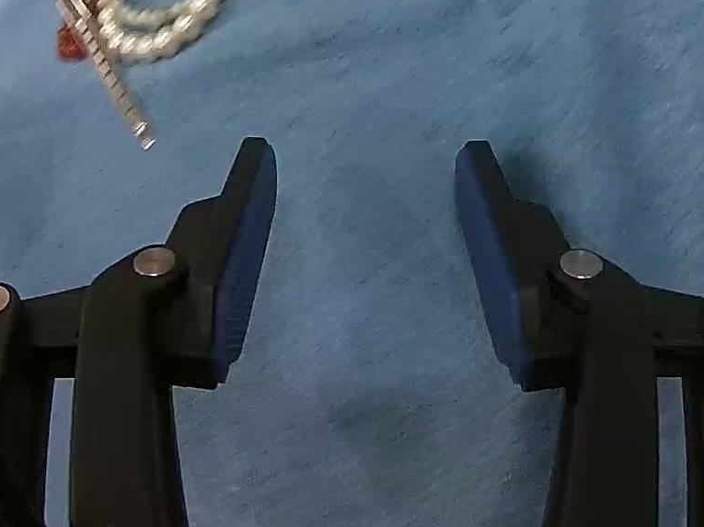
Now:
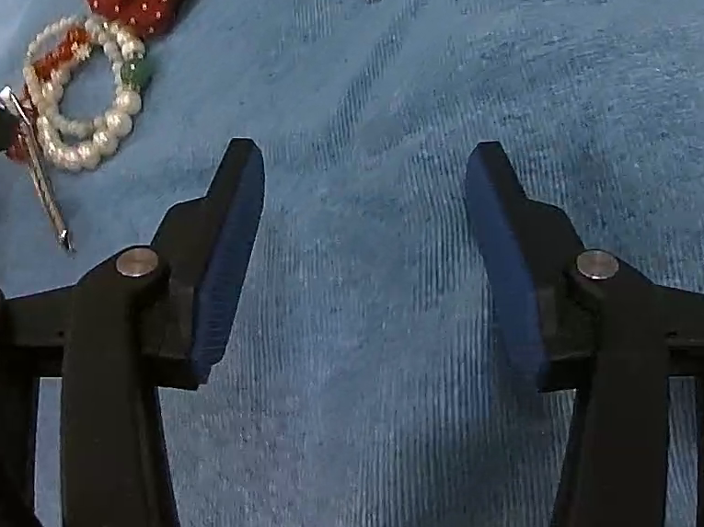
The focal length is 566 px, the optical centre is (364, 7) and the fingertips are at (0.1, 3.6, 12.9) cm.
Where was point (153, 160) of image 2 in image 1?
[248, 42]
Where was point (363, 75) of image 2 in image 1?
out of view
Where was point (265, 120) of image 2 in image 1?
out of view
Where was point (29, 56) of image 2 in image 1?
out of view
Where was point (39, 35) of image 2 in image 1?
out of view
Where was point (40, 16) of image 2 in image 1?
out of view
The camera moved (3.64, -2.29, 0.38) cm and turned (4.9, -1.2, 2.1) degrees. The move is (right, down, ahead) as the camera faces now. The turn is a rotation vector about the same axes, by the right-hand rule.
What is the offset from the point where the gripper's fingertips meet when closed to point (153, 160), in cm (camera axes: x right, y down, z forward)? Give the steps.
In image 1: (248, 42)
Lens distortion: too large to triangulate
Estimated depth ≈ 16.8 cm
Right of the camera ≈ -6.8 cm
Down from the camera ≈ 4.9 cm
From the fingertips = (right, down, depth) - fingertips = (-6.8, 4.9, 16.8) - (0.1, 3.6, 12.9) = (-6.9, 1.3, 3.9) cm
Would closing now pinch that exact spot? no
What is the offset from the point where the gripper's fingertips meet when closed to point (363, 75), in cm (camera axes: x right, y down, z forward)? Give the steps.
In image 1: out of view, so can't triangulate
Estimated depth ≈ 15.3 cm
Right of the camera = (x - centre x) · depth / focal length = (363 - 364) · 15.3 / 566 = 0.0 cm
Down from the camera = (y - centre y) · depth / focal length = (75 - 7) · 15.3 / 566 = 1.8 cm
From the fingertips = (right, down, depth) - fingertips = (0.0, 1.8, 15.3) - (0.1, 3.6, 12.9) = (-0.1, -1.8, 2.4) cm
Would closing now pinch that exact spot? no
